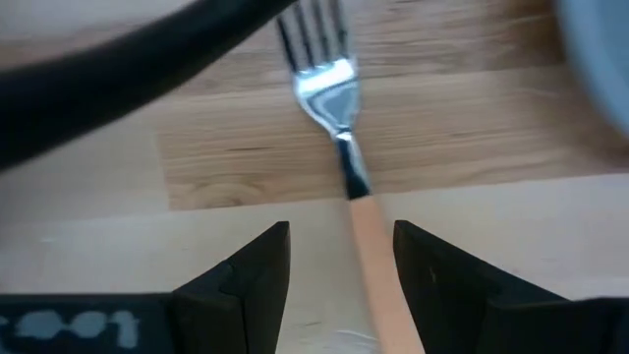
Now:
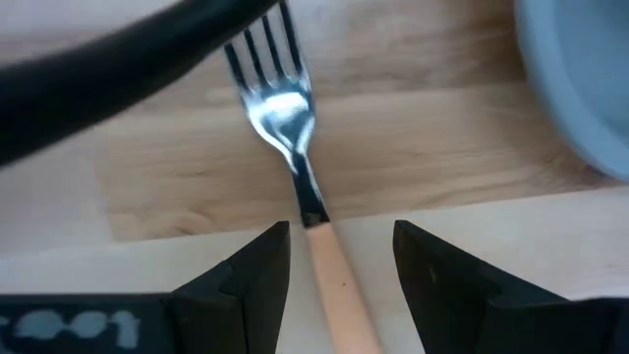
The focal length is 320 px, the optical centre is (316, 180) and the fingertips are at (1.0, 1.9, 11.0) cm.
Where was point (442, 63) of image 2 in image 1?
[481, 47]
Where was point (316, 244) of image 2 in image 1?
[359, 217]
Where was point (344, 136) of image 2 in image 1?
[387, 115]
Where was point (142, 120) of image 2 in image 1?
[200, 97]
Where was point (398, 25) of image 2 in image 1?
[440, 11]
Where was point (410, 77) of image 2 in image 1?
[451, 59]
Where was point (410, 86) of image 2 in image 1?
[451, 68]
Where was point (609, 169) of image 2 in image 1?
out of view
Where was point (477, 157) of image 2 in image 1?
[514, 138]
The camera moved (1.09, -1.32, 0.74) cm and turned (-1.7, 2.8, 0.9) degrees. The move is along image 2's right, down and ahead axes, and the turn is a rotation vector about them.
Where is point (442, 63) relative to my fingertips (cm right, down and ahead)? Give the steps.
Same point in image 1: (481, 47)
Lens distortion: small
With the camera's turn undone = (481, 47) rotated by (1.7, -2.8, -0.9) degrees = (461, 37)
Disparity in y = 37 - 63 = -26 px
Pixels from centre = 37 - 180 = -143 px
Depth = (focal length * move down - pixels from centre * move ahead) / disparity = (320 * (-1.32) - (-143) * 0.74) / (-26) = (-422.4 - (-105.82)) / (-26) = -316.58 / (-26) = 12.2 cm
Right of the camera = (x - centre x) * depth / focal length = (442 - 316) * 12.2 / 320 = 4.8 cm
Down from the camera = (y - centre y) * depth / focal length = (63 - 180) * 12.2 / 320 = -4.5 cm
From the fingertips = (right, down, depth) - fingertips = (4.8, -4.5, 12.2) - (1.0, 1.9, 11.0) = (3.8, -6.4, 1.2) cm
Between the fingers? no
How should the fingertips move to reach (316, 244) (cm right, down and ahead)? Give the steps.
Same point in image 1: (359, 217)
Lens distortion: small
With the camera's turn undone = (359, 217) rotated by (1.7, -2.8, -0.9) degrees = (344, 207)
Disparity in y = 207 - 244 = -37 px
Pixels from centre = 207 - 180 = 27 px
Depth = (focal length * move down - pixels from centre * move ahead) / disparity = (320 * (-1.32) - 27 * 0.74) / (-37) = (-422.4 - 19.98) / (-37) = -442.38 / (-37) = 12.0 cm
Right of the camera = (x - centre x) * depth / focal length = (316 - 316) * 12.0 / 320 = 0.0 cm
Down from the camera = (y - centre y) * depth / focal length = (244 - 180) * 12.0 / 320 = 2.4 cm
From the fingertips = (right, down, depth) - fingertips = (0.0, 2.4, 12.0) - (1.0, 1.9, 11.0) = (-1.0, 0.5, 1.0) cm
Between the fingers? maybe
